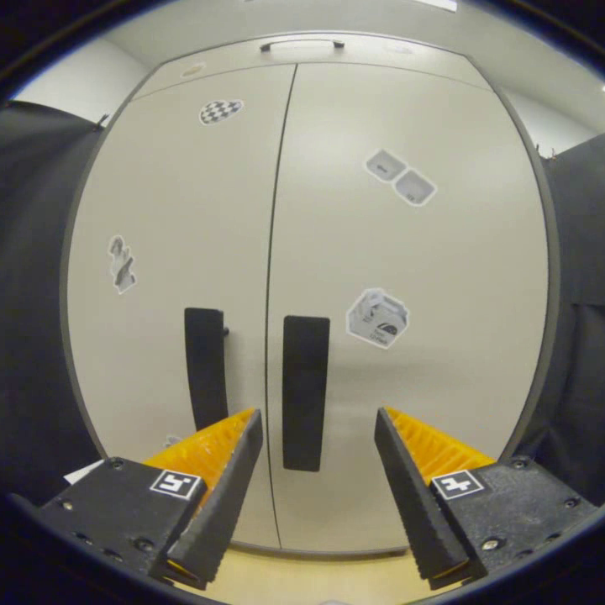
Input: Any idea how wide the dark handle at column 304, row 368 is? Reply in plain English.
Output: 0.031 m, roughly.
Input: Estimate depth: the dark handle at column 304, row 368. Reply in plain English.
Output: 0.184 m.
